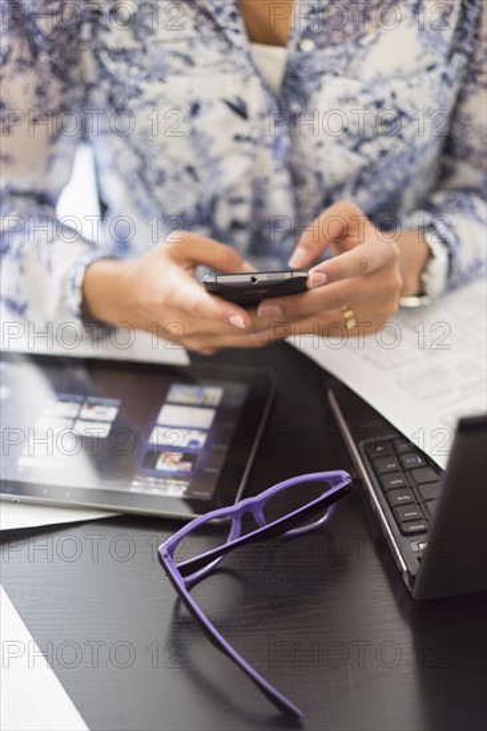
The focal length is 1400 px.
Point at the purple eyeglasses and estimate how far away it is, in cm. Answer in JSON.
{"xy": [238, 540], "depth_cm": 84.2}
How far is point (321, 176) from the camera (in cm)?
114.2
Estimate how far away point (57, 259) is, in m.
1.075
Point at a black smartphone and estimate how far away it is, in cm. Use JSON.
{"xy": [256, 286], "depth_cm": 90.4}
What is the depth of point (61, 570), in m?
0.855
